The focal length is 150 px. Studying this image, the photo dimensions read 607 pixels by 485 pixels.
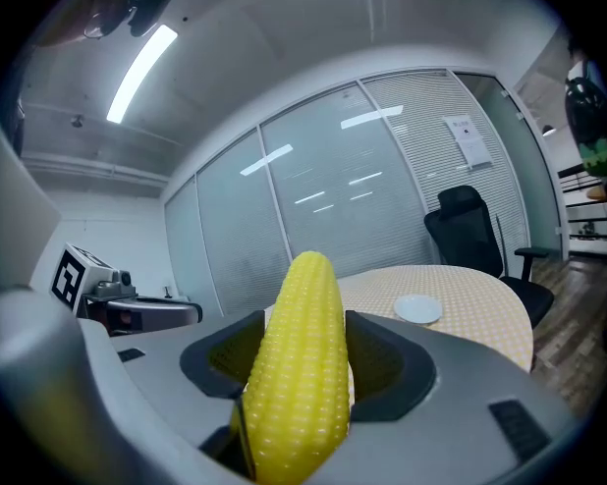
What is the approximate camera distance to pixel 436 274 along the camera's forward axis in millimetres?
500

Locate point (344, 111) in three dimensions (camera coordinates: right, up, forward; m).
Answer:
(0.352, 1.129, 1.000)

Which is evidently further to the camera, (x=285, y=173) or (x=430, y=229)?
(x=285, y=173)

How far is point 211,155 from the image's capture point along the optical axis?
1494 mm

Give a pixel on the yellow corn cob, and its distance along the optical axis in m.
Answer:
[301, 367], 0.063 m

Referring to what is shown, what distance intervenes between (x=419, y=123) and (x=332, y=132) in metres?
0.733

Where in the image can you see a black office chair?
(469, 239)

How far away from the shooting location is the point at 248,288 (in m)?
1.377

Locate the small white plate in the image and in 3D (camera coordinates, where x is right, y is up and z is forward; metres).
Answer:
[418,308], at (0.321, -0.186, 0.333)

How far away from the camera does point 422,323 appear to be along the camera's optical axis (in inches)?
10.81

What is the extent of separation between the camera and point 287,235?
1222 mm

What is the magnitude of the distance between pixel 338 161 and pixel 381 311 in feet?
3.490

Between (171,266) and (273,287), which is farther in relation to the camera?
(171,266)

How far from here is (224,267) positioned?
1.480 m

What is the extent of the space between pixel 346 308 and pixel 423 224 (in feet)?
2.824

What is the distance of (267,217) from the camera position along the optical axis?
1.272 m

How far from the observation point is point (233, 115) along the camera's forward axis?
1392mm

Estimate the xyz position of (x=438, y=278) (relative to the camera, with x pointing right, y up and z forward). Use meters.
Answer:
(0.534, -0.145, 0.460)

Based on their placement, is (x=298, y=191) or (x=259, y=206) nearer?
(x=298, y=191)

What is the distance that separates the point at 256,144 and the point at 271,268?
122.6 cm
